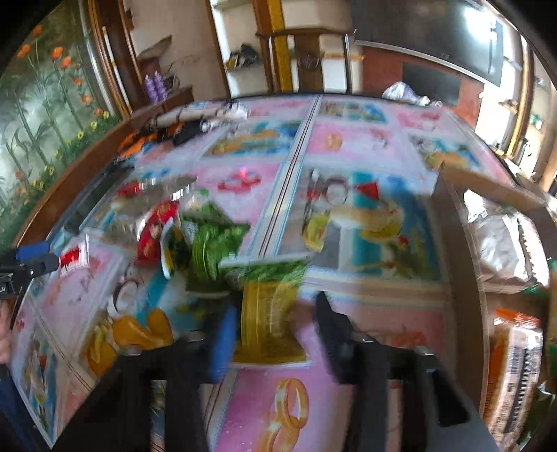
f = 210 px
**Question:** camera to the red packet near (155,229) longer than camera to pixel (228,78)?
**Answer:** Nope

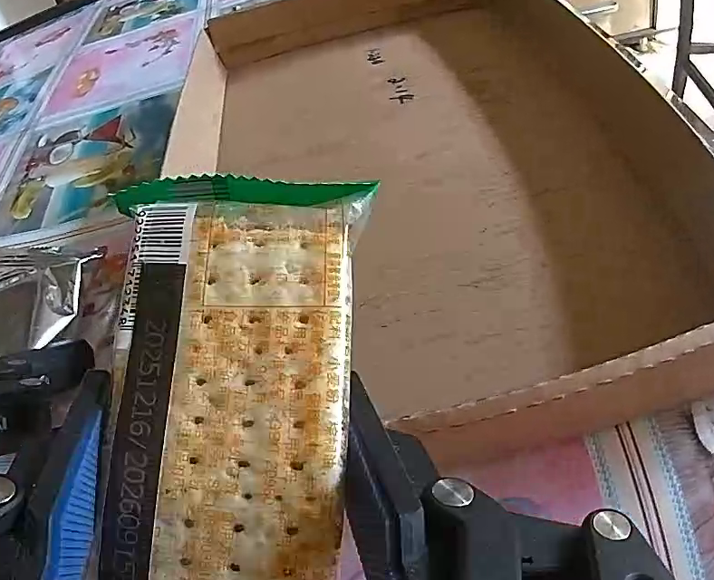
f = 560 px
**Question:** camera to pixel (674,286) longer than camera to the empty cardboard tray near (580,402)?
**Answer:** Yep

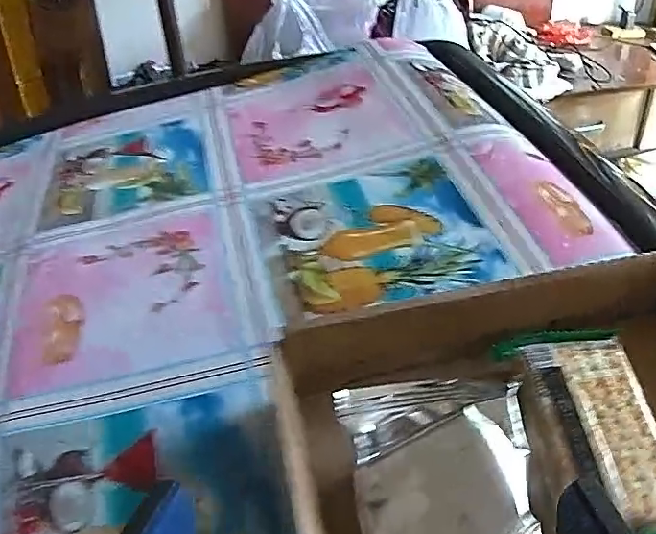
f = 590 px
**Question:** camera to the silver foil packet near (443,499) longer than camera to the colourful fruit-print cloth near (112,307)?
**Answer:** Nope

